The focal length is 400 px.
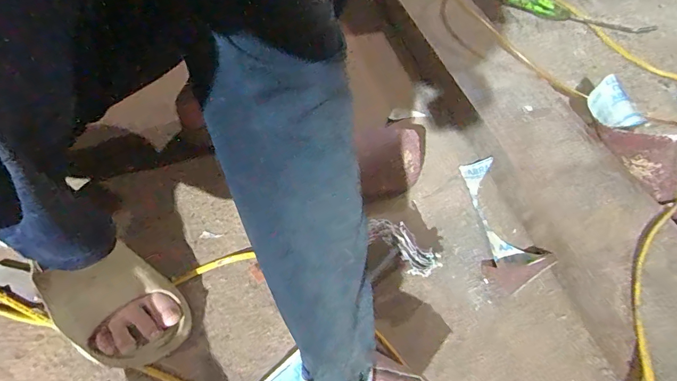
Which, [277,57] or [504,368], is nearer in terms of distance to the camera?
[277,57]

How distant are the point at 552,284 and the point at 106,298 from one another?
479mm

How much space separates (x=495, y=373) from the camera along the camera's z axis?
40.0cm

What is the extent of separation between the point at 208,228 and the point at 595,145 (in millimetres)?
517

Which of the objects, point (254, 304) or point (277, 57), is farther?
point (254, 304)

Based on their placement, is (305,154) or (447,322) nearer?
(305,154)

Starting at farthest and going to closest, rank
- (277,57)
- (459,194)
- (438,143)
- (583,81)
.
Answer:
(583,81) > (438,143) > (459,194) > (277,57)

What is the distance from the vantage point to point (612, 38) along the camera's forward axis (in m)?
0.794

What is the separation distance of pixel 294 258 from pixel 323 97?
107 mm

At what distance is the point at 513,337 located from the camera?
42.3cm

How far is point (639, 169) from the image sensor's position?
494 millimetres

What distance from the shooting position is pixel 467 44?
68.0 centimetres

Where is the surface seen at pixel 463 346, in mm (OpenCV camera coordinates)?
(130, 163, 414)

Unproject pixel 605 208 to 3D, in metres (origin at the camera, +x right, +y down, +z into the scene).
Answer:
(0.310, 0.021, 0.459)

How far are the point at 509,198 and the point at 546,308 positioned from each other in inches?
5.78

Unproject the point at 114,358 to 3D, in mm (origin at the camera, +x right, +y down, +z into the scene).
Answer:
(-208, 156, 367)

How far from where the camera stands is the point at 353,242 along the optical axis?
0.267 metres

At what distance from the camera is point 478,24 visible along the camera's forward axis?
69.4cm

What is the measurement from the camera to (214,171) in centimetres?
55.9

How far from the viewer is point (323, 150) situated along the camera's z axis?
24.6cm

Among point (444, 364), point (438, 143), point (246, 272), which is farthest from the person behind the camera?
point (438, 143)

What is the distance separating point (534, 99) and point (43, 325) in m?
0.666

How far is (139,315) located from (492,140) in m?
0.475
